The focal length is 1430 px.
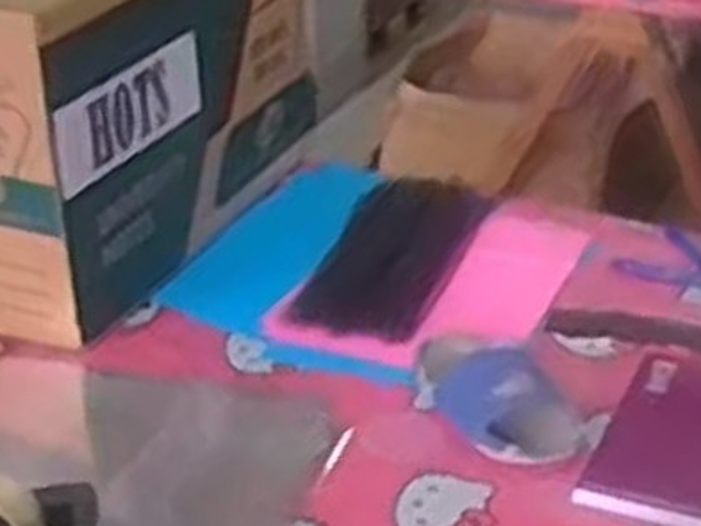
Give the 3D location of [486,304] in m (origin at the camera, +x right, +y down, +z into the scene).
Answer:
(0.121, 0.037, 1.274)

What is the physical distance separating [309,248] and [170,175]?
172mm

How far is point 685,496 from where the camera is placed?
105.1 centimetres

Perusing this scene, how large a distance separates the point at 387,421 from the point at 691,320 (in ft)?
1.075

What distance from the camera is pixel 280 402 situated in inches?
48.43

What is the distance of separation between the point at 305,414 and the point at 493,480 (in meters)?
0.222

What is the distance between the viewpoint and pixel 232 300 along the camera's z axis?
1402 millimetres

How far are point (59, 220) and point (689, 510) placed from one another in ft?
1.819

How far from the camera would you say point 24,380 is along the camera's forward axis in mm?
1175

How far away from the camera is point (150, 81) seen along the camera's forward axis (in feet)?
4.171

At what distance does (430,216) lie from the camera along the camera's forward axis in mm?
1453

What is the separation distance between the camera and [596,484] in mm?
1048

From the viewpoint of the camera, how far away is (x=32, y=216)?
1197 millimetres

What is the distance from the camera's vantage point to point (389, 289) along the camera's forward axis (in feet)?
4.545

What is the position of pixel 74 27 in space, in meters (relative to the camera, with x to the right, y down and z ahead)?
(-0.226, -0.192, 1.193)

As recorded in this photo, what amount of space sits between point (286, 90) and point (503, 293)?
377 millimetres

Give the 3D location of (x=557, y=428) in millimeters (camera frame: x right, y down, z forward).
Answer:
(158, 127, 1085)
